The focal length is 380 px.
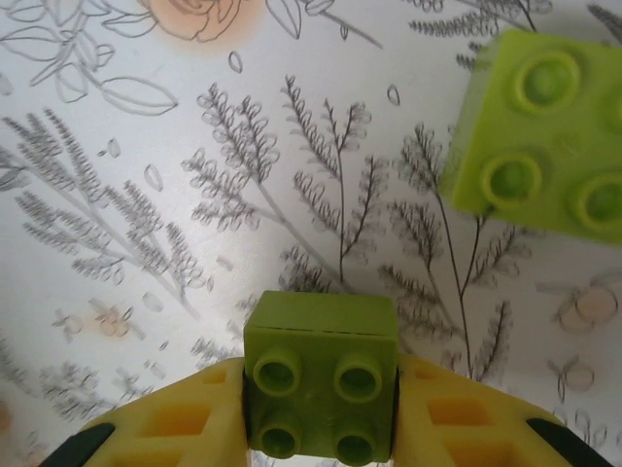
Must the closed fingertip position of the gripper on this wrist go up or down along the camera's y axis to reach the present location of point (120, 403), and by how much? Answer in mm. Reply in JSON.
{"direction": "down", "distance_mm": 21}

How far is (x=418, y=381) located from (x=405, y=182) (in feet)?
0.145

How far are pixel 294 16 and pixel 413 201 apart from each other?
0.164 ft

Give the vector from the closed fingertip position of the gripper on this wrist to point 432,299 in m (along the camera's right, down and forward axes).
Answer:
(0.029, -0.019, 0.003)

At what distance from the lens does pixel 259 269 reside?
0.102 meters

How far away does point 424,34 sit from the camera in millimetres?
81

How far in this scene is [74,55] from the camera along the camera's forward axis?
9.5cm

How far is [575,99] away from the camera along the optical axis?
63 millimetres

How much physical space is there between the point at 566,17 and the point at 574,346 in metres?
0.075

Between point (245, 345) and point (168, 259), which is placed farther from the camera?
point (168, 259)

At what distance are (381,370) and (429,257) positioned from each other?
0.103ft

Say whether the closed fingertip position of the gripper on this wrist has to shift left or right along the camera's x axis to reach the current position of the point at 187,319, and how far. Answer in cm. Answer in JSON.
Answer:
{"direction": "left", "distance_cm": 3.8}

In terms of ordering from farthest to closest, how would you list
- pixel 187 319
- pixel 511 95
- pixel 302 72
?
1. pixel 187 319
2. pixel 302 72
3. pixel 511 95

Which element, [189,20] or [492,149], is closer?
[492,149]

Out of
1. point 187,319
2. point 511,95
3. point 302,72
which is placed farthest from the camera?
point 187,319

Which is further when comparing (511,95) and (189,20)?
(189,20)

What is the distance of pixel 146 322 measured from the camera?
0.114 m

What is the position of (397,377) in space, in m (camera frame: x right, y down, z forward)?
(0.018, 0.031, 0.081)

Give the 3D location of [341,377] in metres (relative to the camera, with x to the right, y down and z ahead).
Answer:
(0.006, 0.030, 0.078)

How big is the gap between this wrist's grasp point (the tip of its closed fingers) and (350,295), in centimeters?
2.2

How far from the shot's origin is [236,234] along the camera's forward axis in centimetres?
10.1

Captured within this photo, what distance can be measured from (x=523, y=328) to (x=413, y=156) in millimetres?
51

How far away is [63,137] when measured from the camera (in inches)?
4.01

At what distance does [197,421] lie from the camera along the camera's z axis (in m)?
0.064

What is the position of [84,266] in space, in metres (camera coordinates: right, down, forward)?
(-0.068, 0.010, 0.112)

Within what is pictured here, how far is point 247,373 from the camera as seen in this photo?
83 millimetres
